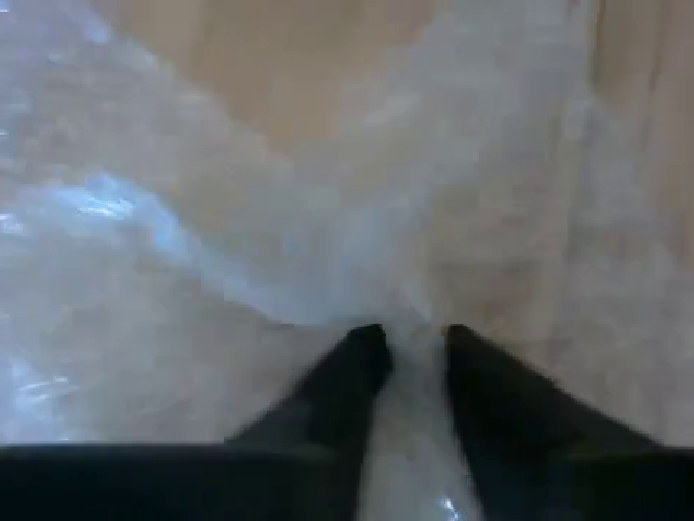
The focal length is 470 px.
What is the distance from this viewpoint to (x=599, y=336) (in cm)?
11.0

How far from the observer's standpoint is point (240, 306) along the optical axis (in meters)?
0.11

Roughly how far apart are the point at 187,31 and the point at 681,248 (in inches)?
5.28

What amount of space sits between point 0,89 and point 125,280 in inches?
2.17

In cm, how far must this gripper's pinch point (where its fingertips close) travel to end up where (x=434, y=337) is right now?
0.7

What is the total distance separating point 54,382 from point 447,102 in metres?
0.12

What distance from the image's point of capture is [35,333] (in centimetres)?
11.0

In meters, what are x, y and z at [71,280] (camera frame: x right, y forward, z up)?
(-0.064, 0.112, -0.005)

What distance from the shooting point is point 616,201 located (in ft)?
0.37

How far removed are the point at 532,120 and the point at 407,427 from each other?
0.269ft

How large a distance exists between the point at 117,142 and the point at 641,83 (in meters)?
0.13

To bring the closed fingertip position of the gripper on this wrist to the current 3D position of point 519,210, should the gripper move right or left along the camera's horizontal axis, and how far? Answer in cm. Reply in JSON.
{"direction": "right", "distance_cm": 2.8}

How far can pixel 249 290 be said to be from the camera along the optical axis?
111mm

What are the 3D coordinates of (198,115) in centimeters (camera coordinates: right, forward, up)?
(-3.6, 11.6, 3.5)

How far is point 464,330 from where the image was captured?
0.330 ft

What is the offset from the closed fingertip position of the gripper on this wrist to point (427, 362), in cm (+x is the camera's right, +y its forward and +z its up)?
(0.4, 0.1, -0.4)

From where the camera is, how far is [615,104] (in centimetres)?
11.6

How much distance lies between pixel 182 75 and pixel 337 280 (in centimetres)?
6.3

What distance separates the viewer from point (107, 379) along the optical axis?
0.11 meters

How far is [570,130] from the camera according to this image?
11.7 centimetres

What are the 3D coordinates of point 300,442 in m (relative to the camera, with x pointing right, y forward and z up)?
(-0.006, 0.057, -0.022)
